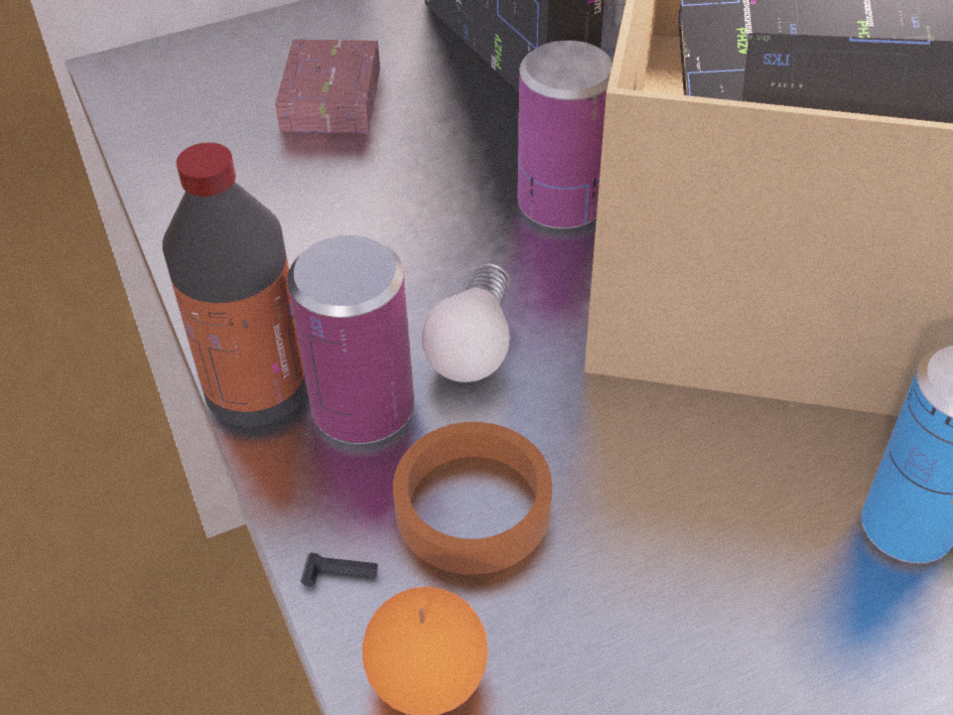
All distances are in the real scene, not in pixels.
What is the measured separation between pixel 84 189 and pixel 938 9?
1.604 m

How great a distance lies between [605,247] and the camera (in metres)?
0.702

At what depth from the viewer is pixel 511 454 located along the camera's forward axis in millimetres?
725

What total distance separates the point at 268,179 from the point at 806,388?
434 millimetres

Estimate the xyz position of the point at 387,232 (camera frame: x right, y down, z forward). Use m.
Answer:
(-0.065, -0.092, 0.880)

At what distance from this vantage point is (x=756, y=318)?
71.9 cm

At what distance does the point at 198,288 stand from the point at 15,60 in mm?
1886

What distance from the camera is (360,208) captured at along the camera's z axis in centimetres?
89.9

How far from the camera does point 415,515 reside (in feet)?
2.240

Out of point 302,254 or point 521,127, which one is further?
point 521,127

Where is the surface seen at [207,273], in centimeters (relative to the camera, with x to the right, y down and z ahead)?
(-14.8, -4.6, 66.2)

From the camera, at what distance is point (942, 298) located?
67.9cm

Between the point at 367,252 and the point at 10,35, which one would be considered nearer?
the point at 367,252

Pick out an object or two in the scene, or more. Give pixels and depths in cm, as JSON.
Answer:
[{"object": "bottle", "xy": [233, 292], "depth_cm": 67.2}, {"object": "box", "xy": [329, 86], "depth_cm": 95.4}]

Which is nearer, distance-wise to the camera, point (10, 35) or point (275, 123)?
point (275, 123)

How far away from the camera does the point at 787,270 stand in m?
0.687

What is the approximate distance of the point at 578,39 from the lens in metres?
0.933

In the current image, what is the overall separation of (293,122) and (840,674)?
58.4cm
